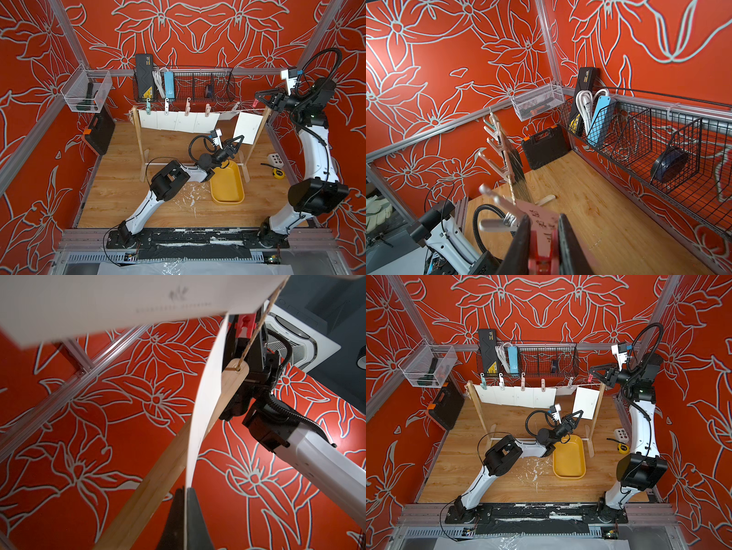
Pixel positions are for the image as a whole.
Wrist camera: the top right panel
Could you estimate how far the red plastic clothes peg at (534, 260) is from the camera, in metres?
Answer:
roughly 0.074 m
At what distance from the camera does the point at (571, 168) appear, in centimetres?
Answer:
roughly 92.6 cm
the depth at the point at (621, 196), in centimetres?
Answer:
roughly 67.9 cm
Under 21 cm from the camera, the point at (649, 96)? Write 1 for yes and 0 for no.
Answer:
0
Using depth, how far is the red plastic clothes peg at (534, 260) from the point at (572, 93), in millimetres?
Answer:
roughly 769 mm
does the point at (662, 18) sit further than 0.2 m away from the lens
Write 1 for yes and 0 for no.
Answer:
1
